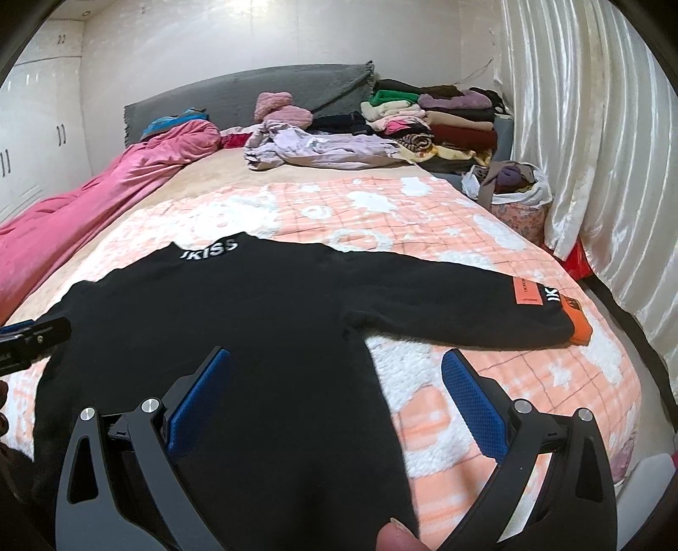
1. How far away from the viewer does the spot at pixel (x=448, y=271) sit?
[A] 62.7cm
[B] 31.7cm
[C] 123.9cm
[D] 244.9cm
[B] 31.7cm
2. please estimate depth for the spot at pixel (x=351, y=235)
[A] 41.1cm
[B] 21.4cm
[A] 41.1cm
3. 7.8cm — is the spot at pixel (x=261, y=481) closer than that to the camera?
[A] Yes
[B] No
[B] No
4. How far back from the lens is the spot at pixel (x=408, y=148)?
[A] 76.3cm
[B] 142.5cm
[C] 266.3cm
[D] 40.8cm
[B] 142.5cm
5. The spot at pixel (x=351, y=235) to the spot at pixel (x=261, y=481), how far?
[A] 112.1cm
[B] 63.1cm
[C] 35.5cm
[C] 35.5cm
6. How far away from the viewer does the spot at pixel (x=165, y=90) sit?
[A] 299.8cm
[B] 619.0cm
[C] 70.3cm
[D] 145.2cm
[D] 145.2cm
